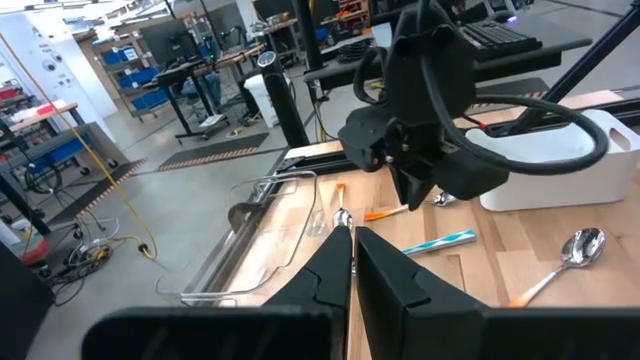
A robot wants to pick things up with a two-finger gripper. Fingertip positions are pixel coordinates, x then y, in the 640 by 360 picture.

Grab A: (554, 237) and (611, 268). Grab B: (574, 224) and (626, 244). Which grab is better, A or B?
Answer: A

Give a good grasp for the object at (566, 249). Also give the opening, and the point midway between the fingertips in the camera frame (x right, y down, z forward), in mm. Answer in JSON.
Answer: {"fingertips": [[557, 240], [609, 261]], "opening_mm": 53, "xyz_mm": [305, 79, 378]}

